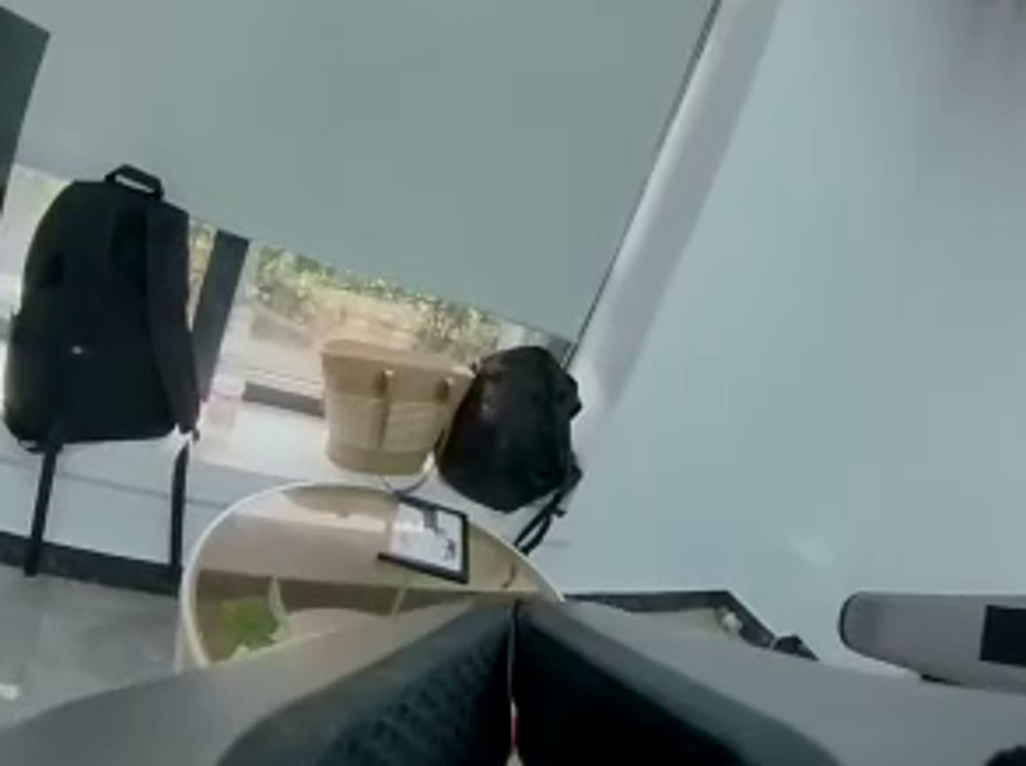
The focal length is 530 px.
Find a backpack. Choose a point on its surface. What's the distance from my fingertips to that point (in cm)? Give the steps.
Where the fingertips would meet: pixel (553, 587), depth ≈ 11.0 cm
Backpack: pixel (505, 449), depth ≈ 119.5 cm
Ahead = object depth - fingertip depth = 119.5 - 11.0 = 108.5 cm
Right of the fingertips ≈ -3.3 cm
Down from the fingertips ≈ 18.8 cm
Distance = √(ahead² + right² + down²) = √(108.5² + (-3.3)² + 18.8²) = 110.2 cm
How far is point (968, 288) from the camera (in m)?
1.586
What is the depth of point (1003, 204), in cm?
150.6
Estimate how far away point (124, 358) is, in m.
0.894
